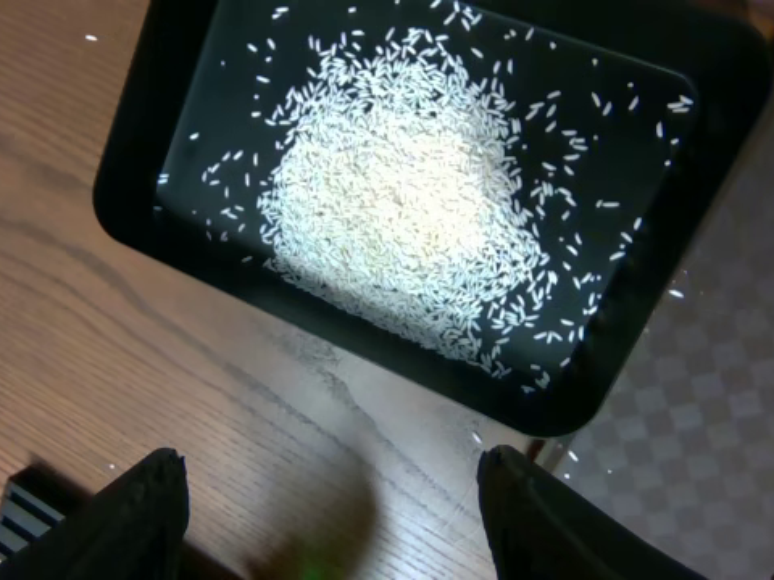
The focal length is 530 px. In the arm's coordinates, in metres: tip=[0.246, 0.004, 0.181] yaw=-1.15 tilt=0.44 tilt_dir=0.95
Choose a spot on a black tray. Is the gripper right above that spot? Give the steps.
Black tray: pixel (669, 50)
Where the gripper would land: (409, 326)
Gap right in the image ≈ 0.113 m
Gap up in the image ≈ 0.130 m
Image right, in the arm's axes = (cos(yaw), sin(yaw)) = (cos(-1.15), sin(-1.15)) = (0.408, -0.913)
Image up, in the arm's axes = (-sin(yaw), cos(yaw)) = (0.913, 0.408)
Move = gap right · image right + gap up · image up = 0.113 · (0.408, -0.913) + 0.130 · (0.913, 0.408) = (0.165, -0.050) m
Goal = tip + move = (0.246, 0.004) + (0.165, -0.050) = (0.411, -0.046) m
Distance to move = √(0.165² + (-0.050)²) = 0.172 m
Lined up (within 0.02 m)? 0.172 ≥ 0.02, so no
